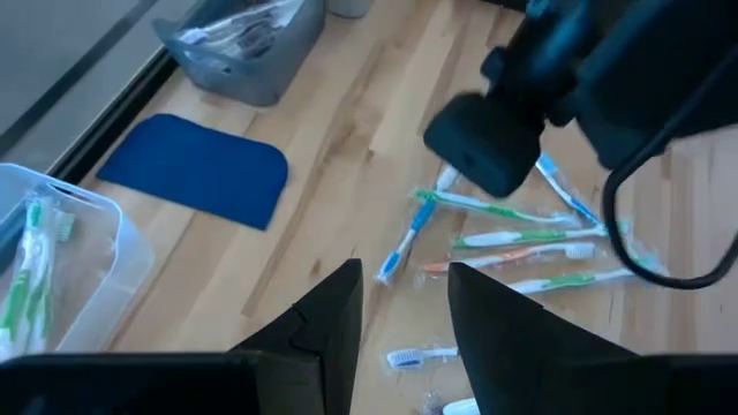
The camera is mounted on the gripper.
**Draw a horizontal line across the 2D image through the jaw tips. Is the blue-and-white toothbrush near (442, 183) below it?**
no

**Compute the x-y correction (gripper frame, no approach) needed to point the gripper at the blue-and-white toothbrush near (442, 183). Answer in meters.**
right 0.067 meters; down 0.059 meters

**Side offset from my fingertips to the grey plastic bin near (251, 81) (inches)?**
left 5.7 inches

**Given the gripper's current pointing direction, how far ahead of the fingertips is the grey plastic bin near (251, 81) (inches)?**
13.4 inches

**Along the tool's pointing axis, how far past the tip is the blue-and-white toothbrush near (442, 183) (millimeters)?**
308 millimeters

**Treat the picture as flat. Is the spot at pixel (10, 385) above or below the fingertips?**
below

